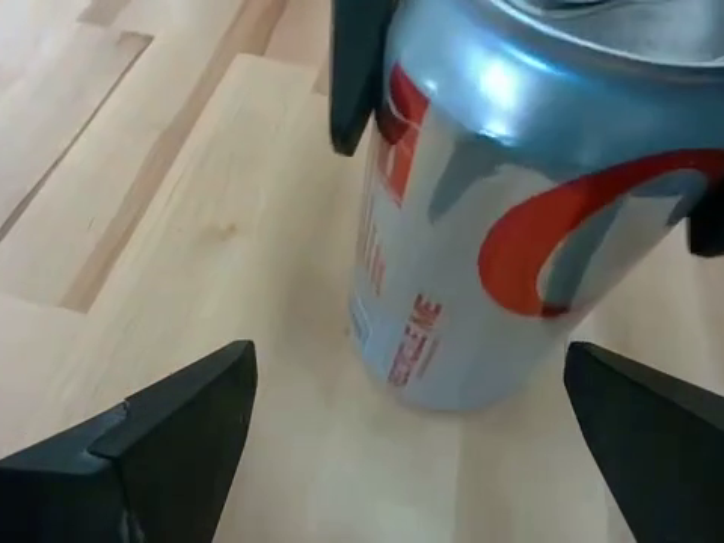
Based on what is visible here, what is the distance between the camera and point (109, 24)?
0.255m

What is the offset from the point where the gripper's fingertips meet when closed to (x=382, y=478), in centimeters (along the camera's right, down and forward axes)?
(-0.6, 4.2, 3.7)

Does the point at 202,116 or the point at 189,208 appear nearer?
the point at 189,208

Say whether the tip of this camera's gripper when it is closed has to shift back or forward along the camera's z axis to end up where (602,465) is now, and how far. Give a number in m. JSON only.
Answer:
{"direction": "back", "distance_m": 0.017}

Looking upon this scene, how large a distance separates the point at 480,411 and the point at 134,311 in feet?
0.400

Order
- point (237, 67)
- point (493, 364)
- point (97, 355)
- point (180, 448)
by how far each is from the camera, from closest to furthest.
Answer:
point (180, 448) < point (493, 364) < point (97, 355) < point (237, 67)

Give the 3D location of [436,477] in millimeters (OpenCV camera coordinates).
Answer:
(23, 63, 147)

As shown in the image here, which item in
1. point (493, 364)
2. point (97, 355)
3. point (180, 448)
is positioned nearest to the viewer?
point (180, 448)

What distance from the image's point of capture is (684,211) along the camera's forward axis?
0.088 m

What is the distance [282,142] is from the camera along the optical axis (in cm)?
21.9

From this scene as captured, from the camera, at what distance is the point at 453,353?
12.5 centimetres

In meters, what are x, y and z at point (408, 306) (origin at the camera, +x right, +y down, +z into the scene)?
(0.011, 0.009, 0.120)

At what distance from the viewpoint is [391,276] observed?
0.386 ft

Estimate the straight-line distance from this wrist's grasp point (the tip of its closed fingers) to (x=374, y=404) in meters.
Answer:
0.055

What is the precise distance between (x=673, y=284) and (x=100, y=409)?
0.214m

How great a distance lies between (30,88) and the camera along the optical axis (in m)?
0.224

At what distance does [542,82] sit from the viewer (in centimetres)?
7.3

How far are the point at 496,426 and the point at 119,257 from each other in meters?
0.146

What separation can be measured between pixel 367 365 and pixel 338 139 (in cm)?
8.8

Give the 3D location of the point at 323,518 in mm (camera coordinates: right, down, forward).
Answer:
(-11, 71, 139)

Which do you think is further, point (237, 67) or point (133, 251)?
point (237, 67)

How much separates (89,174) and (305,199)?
0.088 metres

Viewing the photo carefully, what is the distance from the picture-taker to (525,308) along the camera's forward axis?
4.12 inches

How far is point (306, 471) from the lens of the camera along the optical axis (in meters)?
0.146

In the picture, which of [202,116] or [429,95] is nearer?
[429,95]

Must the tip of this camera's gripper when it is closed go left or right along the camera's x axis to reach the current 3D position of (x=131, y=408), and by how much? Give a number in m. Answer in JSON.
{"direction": "left", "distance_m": 0.046}
